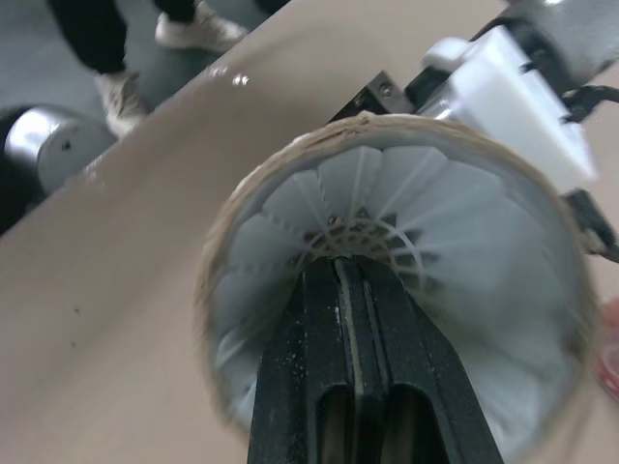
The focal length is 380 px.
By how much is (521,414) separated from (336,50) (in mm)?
246

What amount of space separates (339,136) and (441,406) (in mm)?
49

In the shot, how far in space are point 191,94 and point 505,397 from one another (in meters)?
0.22

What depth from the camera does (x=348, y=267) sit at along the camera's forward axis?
0.259 feet

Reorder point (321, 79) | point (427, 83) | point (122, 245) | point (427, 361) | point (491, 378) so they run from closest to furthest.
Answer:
point (427, 361), point (491, 378), point (427, 83), point (122, 245), point (321, 79)

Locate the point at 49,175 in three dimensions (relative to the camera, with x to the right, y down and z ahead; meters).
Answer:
(-0.223, -0.049, 0.324)

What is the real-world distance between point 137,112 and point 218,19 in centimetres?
37.8

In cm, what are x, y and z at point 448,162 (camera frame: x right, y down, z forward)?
(2.8, -1.4, 7.6)

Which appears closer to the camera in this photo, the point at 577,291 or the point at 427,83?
the point at 577,291

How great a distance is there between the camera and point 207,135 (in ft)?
0.72

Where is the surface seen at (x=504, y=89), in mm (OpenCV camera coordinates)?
(58, -42, 111)

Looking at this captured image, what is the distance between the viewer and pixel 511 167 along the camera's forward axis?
72mm

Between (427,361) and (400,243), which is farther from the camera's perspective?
(400,243)

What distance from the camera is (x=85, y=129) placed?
0.34 m

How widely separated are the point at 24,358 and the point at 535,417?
0.19 metres

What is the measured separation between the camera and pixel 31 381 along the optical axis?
15.8 centimetres

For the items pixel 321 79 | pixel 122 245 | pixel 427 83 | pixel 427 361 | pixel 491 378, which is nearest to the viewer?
pixel 427 361

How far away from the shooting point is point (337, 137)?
0.237ft

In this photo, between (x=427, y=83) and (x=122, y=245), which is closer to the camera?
(x=427, y=83)

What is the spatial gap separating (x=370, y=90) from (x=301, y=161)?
88 mm

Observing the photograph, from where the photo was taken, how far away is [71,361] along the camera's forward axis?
0.16 m

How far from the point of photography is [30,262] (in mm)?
176

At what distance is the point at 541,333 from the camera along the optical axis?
0.08m
